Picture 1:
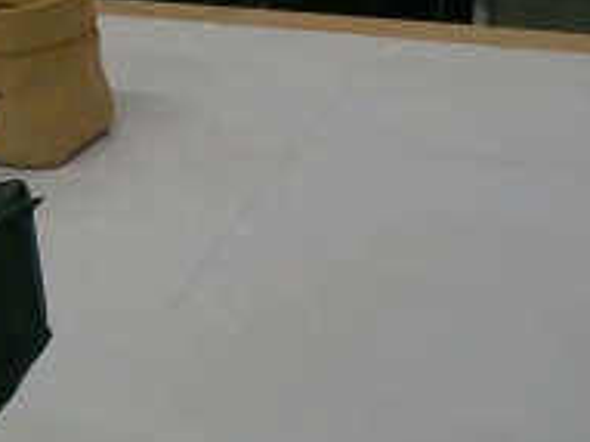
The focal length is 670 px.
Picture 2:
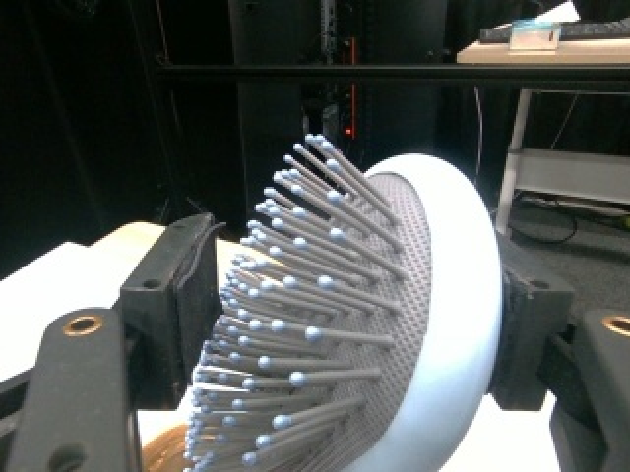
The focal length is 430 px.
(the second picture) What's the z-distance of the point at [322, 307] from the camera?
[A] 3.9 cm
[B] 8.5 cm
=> [B] 8.5 cm
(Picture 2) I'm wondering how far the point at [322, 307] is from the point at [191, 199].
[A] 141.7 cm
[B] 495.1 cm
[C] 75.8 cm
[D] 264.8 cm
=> [A] 141.7 cm
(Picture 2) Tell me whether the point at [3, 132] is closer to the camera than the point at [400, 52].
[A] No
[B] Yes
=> [B] Yes
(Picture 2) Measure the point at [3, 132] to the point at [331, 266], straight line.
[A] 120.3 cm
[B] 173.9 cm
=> [A] 120.3 cm
